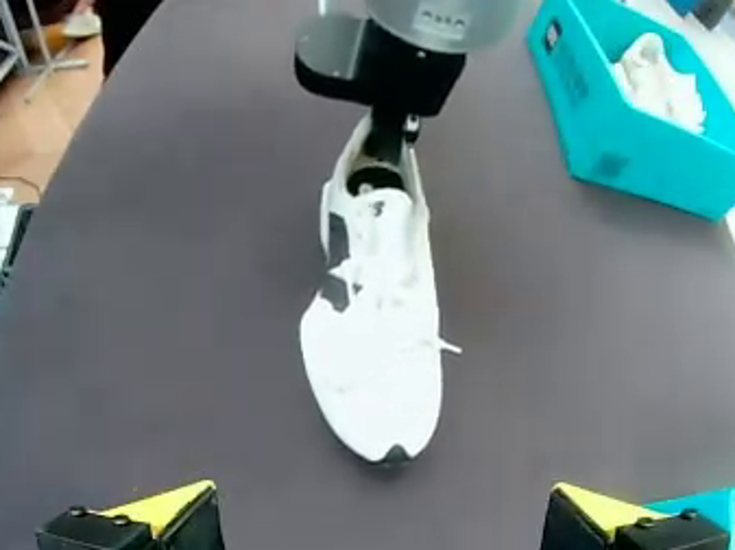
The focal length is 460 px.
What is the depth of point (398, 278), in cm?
34.1
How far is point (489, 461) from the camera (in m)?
0.385
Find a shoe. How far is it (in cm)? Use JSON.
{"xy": [369, 328], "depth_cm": 33.6}
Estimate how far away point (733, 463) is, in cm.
42.8
